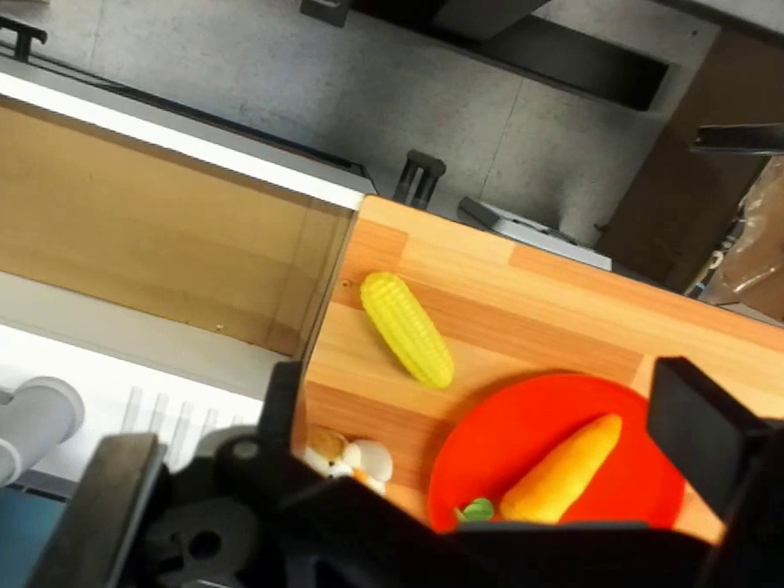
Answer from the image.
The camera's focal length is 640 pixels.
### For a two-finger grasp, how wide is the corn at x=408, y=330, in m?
0.034

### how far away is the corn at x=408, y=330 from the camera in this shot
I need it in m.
0.417

